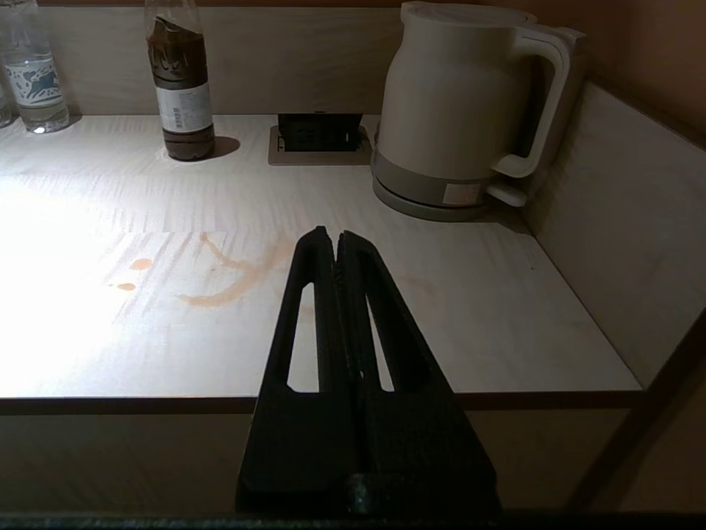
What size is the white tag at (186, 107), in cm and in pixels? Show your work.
Real span ~ 6.0 cm
Edge pixels: (159, 111), (209, 105)
Span in pixels = sqrt((209 - 159)**2 + (111 - 105)**2) = 50 px
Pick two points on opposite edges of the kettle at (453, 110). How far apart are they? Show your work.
Real span ~ 16.8 cm
Edge pixels: (384, 98), (562, 130)
Span in pixels = sqrt((562 - 384)**2 + (130 - 98)**2) = 181 px
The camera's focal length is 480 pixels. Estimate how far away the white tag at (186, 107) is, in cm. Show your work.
Depth = focal length * real span / span in pixels = 480 * 6.0 / 50 = 57.6 cm
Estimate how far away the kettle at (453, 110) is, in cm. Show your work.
Depth = focal length * real span / span in pixels = 480 * 16.8 / 181 = 44.6 cm
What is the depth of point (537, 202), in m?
0.467
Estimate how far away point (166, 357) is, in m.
0.357
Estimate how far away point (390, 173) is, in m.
0.506
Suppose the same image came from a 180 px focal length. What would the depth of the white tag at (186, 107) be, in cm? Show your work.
Depth = focal length * real span / span in pixels = 180 * 6.0 / 50 = 21.6 cm
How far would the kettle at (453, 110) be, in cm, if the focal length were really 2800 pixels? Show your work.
Depth = focal length * real span / span in pixels = 2800 * 16.8 / 181 = 259.9 cm
